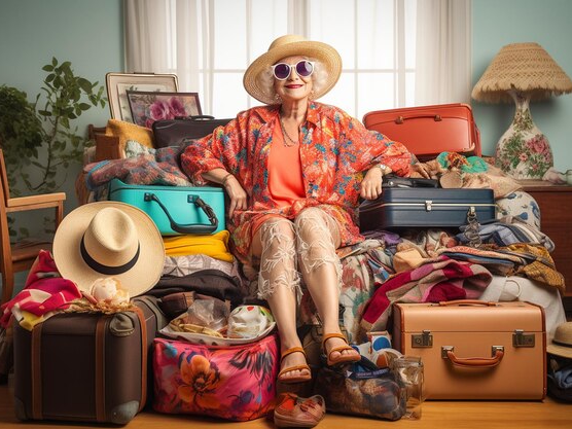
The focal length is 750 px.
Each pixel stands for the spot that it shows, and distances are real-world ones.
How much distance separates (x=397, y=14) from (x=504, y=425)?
2.96 m

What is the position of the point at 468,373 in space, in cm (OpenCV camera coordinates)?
(62, 54, 254)

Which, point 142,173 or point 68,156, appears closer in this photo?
point 142,173

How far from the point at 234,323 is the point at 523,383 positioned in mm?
1001

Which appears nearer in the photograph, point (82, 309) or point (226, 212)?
point (82, 309)

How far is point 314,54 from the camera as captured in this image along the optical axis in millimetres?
3237

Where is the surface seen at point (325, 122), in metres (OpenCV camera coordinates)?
(0.17, -0.39, 3.19)

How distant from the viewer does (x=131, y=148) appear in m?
3.37

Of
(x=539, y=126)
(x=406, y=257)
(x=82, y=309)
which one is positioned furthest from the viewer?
(x=539, y=126)

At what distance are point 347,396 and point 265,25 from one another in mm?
2865

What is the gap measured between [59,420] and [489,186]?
197 centimetres

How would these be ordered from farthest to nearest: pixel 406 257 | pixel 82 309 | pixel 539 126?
pixel 539 126, pixel 406 257, pixel 82 309

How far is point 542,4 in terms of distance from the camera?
179 inches

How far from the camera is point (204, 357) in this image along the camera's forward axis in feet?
7.77

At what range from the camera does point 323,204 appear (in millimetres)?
3061

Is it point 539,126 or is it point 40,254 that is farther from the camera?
point 539,126

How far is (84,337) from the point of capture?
2.30m

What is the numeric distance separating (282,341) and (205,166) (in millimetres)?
971

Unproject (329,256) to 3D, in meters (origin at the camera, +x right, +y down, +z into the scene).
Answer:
(0.15, 0.15, 2.63)

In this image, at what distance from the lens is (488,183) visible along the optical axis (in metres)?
3.25

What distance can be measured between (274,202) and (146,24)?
6.79 feet

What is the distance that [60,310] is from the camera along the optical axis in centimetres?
238

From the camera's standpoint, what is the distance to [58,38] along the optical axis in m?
4.71
